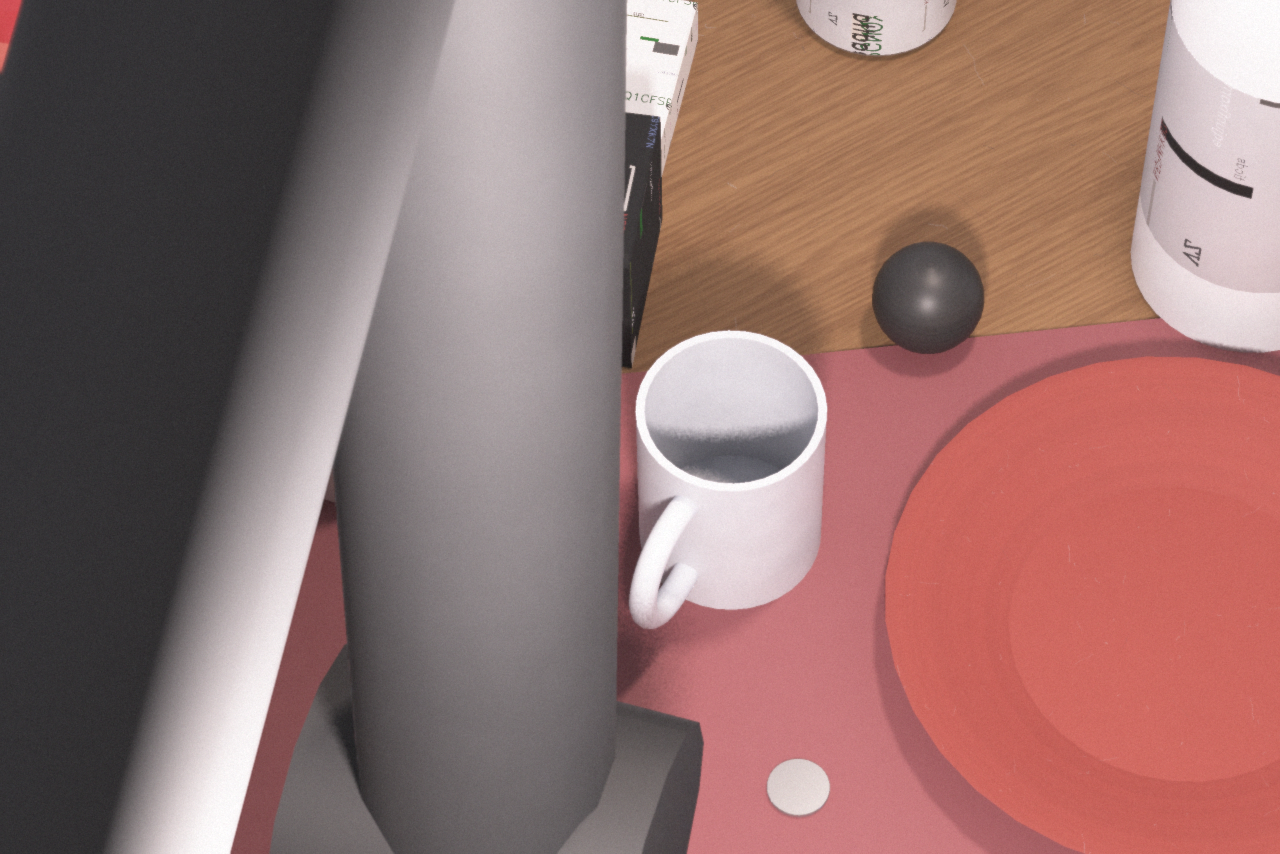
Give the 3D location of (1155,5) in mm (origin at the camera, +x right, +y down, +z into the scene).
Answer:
(211, -172, 1543)

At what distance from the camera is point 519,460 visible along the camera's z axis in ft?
3.139

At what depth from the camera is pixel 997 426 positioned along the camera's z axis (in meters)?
1.407

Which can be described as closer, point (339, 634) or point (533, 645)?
point (533, 645)

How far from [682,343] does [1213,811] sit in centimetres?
25.1

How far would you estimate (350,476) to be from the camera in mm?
986

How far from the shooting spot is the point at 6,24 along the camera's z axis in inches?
45.45

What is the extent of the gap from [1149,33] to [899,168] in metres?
0.124

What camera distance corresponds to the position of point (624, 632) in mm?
1386

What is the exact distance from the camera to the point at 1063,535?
1400 mm

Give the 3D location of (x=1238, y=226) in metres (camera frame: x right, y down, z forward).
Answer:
(0.219, -0.073, 1.383)

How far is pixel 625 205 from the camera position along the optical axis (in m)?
1.409

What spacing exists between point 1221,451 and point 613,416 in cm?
48.3

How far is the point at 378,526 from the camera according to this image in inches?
38.92

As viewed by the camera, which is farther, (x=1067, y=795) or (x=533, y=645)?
(x=1067, y=795)

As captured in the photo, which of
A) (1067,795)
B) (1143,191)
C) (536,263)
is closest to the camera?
(536,263)

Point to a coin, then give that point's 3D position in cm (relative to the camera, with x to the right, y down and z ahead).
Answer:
(798, 788), at (5.7, 12.9, 134.8)

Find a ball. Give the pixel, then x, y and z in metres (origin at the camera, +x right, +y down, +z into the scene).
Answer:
(928,297), at (0.108, -0.049, 1.417)

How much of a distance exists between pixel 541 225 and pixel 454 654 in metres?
0.172
